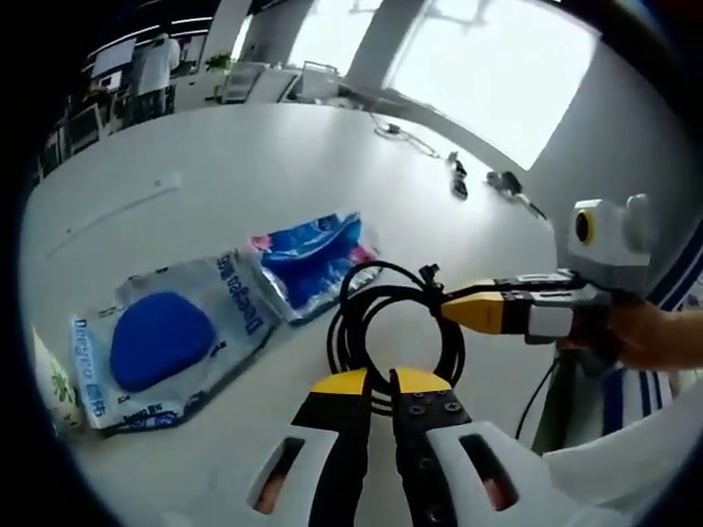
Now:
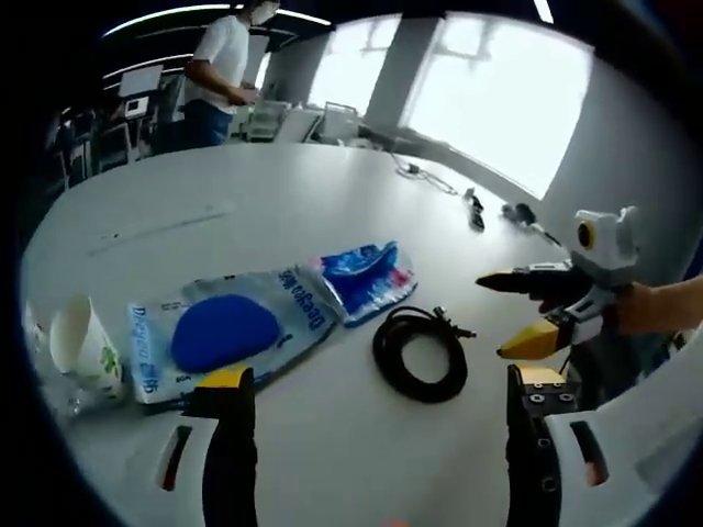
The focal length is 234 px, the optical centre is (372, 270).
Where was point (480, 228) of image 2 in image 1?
[462, 195]
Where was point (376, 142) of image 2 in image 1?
[356, 101]
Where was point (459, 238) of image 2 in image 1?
[439, 204]
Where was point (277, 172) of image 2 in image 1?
[238, 135]
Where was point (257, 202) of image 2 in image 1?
[209, 171]
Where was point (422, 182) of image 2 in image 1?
[402, 143]
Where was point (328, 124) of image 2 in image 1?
[306, 84]
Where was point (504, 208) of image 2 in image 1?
[489, 175]
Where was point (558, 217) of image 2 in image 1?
[546, 188]
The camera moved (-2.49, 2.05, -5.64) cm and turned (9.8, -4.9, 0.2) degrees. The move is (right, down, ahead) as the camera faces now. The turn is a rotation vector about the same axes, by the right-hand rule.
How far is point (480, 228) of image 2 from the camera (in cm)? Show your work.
Same point in image 1: (462, 195)
Lens distortion: too large to triangulate
Estimated depth ≈ 65.4 cm
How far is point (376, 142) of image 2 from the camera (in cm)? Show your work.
Same point in image 1: (356, 101)
Lens distortion: too large to triangulate
Estimated depth ≈ 209.1 cm
